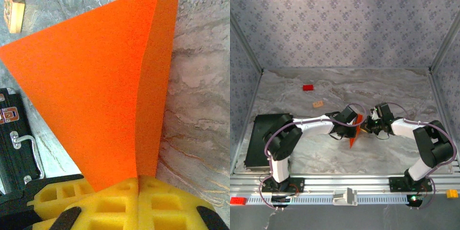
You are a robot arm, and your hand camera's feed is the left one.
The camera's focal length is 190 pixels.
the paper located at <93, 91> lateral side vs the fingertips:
left
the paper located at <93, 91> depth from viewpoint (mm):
110
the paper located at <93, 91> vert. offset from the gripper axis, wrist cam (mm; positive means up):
+38
